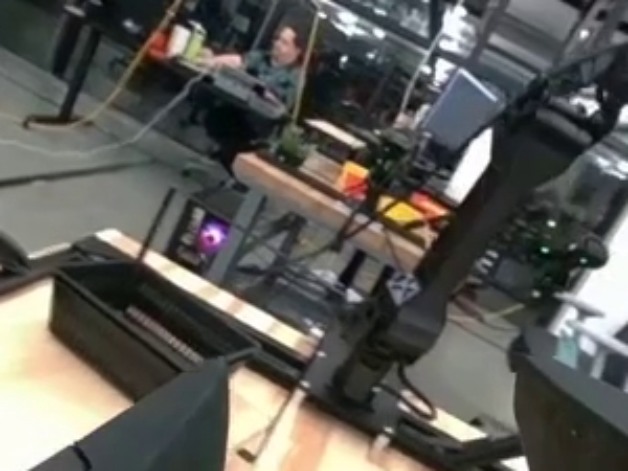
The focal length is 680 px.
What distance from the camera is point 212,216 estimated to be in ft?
9.056

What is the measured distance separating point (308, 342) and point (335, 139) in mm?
1668

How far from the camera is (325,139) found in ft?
8.229

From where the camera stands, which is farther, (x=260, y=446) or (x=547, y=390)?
(x=260, y=446)

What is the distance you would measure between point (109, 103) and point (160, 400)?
4.326 meters

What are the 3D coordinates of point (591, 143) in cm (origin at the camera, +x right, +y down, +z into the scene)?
(26.2, -8.7, 64.7)

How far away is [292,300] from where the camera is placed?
9.699 ft

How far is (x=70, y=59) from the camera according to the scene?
14.557 ft

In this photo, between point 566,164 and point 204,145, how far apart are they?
3571 mm

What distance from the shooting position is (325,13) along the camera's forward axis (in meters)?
4.175

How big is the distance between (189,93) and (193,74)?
0.537 ft

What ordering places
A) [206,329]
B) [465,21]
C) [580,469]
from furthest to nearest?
1. [465,21]
2. [206,329]
3. [580,469]

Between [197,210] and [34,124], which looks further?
[34,124]

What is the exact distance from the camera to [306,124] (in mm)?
2562

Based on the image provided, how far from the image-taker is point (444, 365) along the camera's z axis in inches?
126.37

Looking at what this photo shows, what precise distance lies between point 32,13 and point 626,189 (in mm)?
3953

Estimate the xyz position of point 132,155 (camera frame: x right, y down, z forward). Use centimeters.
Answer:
(-115.9, -50.6, 435.8)

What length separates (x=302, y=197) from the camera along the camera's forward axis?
6.904 feet

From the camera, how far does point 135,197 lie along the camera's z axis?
3.804 meters

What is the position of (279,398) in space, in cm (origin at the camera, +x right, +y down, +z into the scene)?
(-3.9, 18.4, 75.7)

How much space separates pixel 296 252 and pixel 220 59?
1.353m

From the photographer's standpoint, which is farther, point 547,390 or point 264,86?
point 264,86

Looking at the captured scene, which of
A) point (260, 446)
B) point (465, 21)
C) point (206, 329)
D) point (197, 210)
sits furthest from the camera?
point (465, 21)
